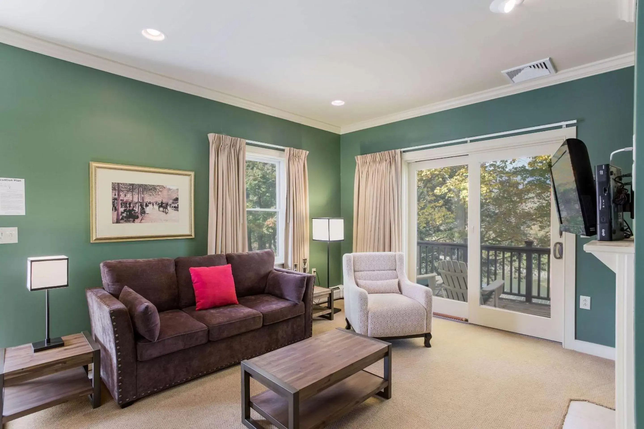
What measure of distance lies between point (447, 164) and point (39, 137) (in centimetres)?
410

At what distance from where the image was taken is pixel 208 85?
3.56m

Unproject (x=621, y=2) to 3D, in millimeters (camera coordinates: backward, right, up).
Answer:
(-2139, 1916, 1359)

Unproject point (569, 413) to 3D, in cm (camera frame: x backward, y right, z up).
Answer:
(-217, 161, -129)

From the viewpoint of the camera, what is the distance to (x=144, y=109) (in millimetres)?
3223

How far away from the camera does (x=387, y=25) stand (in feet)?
8.01

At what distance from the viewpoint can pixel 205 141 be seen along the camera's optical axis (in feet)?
12.0

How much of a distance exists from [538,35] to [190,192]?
338 cm

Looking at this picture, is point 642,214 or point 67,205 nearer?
point 642,214

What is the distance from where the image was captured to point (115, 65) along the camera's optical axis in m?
3.00

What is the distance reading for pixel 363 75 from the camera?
3299 millimetres

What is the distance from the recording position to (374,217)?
4.62m

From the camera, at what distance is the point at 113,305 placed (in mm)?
2238

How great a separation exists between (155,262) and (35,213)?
959mm

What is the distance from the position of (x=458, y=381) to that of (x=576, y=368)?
1.10 metres

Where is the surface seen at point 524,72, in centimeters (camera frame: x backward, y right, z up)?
(-318, 193, 135)

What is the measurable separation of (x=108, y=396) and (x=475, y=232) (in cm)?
381

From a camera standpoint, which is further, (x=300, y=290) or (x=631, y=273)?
(x=300, y=290)

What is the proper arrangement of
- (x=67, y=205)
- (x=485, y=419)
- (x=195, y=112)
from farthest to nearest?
(x=195, y=112) → (x=67, y=205) → (x=485, y=419)

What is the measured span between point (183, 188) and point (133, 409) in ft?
6.56

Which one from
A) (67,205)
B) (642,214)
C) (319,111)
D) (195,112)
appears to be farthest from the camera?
(319,111)

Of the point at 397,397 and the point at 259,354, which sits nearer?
the point at 397,397

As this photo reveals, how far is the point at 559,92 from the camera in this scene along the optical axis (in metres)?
3.27
